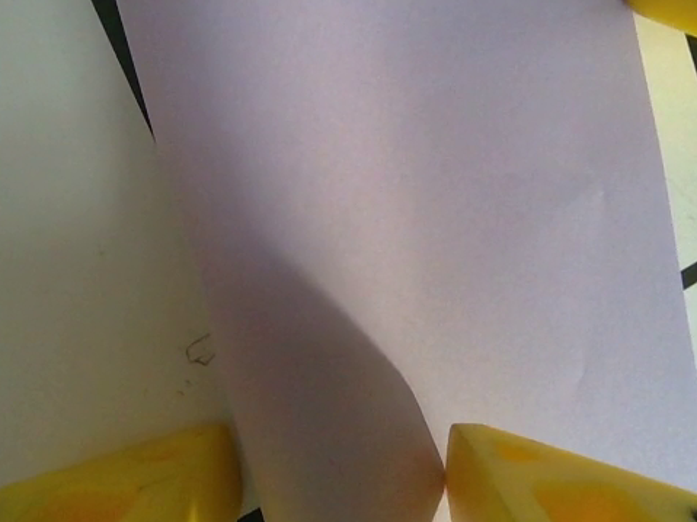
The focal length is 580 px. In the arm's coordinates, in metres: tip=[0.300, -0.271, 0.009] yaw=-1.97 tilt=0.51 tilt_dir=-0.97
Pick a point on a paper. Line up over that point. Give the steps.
Paper: pixel (393, 79)
Going straight down, the gripper lands at: (333, 451)
Error right in the image ≈ 0.011 m
Error up in the image ≈ 0.061 m
Image right, in the arm's axes = (cos(yaw), sin(yaw)) = (cos(-1.97), sin(-1.97)) = (-0.389, -0.921)
Image up, in the arm's axes = (-sin(yaw), cos(yaw)) = (0.921, -0.389)
Move = error right * image right + error up * image up = 0.011 * (-0.389, -0.921) + 0.061 * (0.921, -0.389) = (0.052, -0.034) m
New position = tip + move = (0.300, -0.271) + (0.052, -0.034) = (0.352, -0.305) m
Distance to move = sqrt(0.052^2 + (-0.034)^2) = 0.062 m
Lined up before moving (within 0.02 m)? 0.062 >= 0.02, so no
